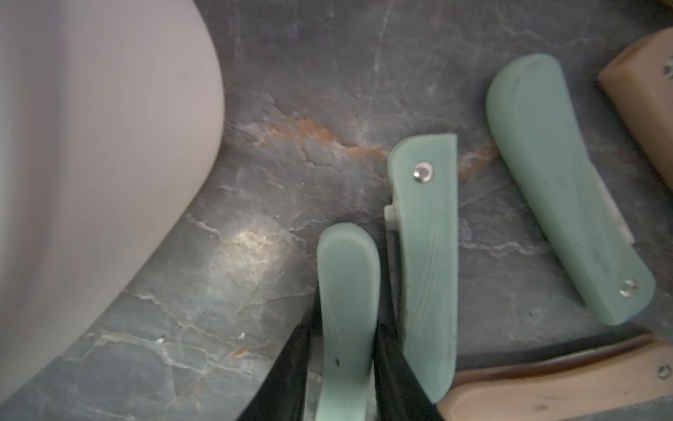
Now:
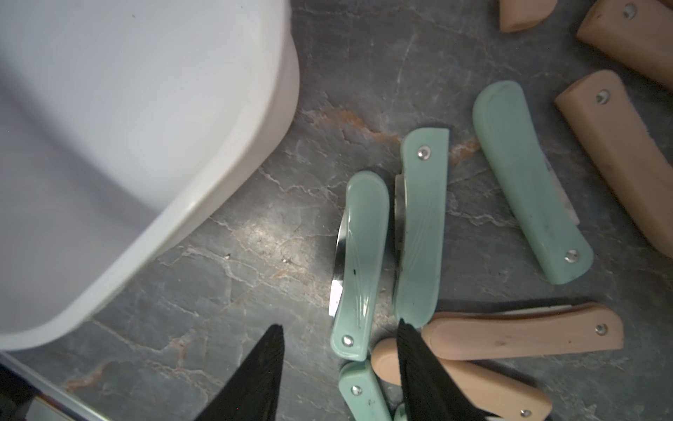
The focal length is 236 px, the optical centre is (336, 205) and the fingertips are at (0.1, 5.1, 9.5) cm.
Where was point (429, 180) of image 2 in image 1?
[434, 211]
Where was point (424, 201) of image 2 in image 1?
[429, 240]
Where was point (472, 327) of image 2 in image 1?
[503, 392]
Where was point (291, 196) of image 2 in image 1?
[240, 248]
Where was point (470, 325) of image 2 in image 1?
[501, 390]
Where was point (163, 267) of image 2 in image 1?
[71, 365]
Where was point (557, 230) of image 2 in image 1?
[610, 257]
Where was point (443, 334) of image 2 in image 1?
[467, 407]
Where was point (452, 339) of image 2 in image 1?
[480, 411]
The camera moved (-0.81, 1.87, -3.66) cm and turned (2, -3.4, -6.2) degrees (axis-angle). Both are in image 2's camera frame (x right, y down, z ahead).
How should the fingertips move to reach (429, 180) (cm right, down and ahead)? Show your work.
Match in image 1: (434, 211)
Lens distortion: small
Without the rotation = (434, 211) rotated by (-2, 3.4, 6.2) degrees = (449, 231)
Shift in y = 231 - 180 = 51 px
Pixels from centre = 231 - 205 = 26 px
Depth = (focal length × move down - pixels from centre × move ahead) / shift = (236 × 1.87 - 26 × (-3.66)) / 51 = (441.32 - (-95.16)) / 51 = 536.48 / 51 = 10.5 cm
Right of the camera = (x - centre x) × depth / focal length = (429 - 336) × 10.5 / 236 = 4.1 cm
Down from the camera = (y - centre y) × depth / focal length = (180 - 205) × 10.5 / 236 = -1.1 cm
Offset = (right, down, depth) - fingertips = (4.1, -1.1, 10.5) - (0.1, 5.1, 9.5) = (4.0, -6.2, 1.0) cm
Between the fingers? no
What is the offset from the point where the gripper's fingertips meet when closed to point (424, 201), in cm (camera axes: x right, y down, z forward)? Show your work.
Match in image 1: (429, 240)
Lens distortion: small
Without the rotation = (429, 240) rotated by (-2, 3.4, 6.2) degrees = (441, 260)
Shift in y = 260 - 201 = 59 px
Pixels from centre = 260 - 205 = 55 px
Depth = (focal length × move down - pixels from centre × move ahead) / shift = (236 × 1.87 - 55 × (-3.66)) / 59 = (441.32 - (-201.3)) / 59 = 642.62 / 59 = 10.9 cm
Right of the camera = (x - centre x) × depth / focal length = (424 - 336) × 10.9 / 236 = 4.1 cm
Down from the camera = (y - centre y) × depth / focal length = (201 - 205) × 10.9 / 236 = -0.2 cm
Offset = (right, down, depth) - fingertips = (4.1, -0.2, 10.9) - (0.1, 5.1, 9.5) = (4.0, -5.3, 1.4) cm
Between the fingers? no
